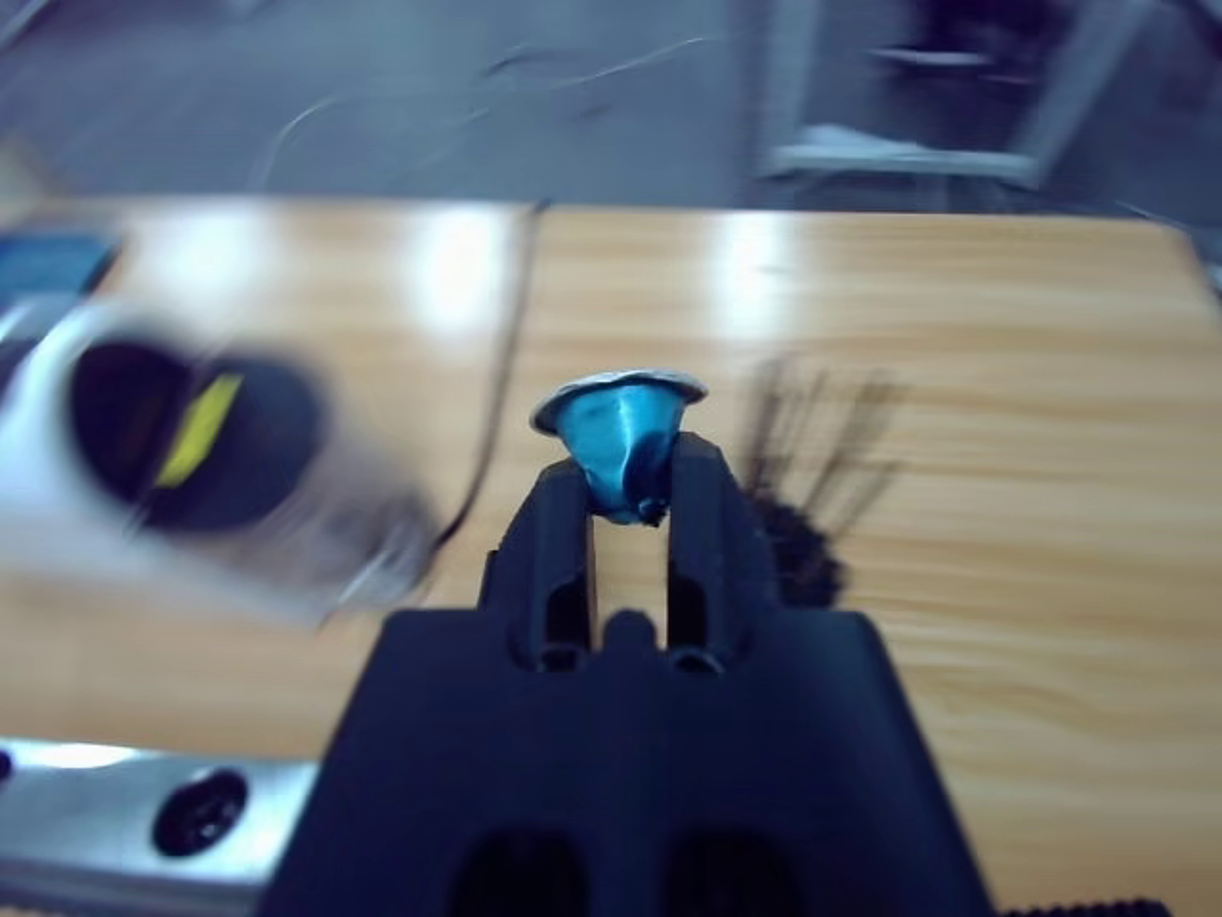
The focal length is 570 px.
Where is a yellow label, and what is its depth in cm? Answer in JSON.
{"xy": [205, 415], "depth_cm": 25.6}
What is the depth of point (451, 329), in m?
0.490
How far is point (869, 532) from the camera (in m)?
0.392
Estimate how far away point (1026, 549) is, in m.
0.380
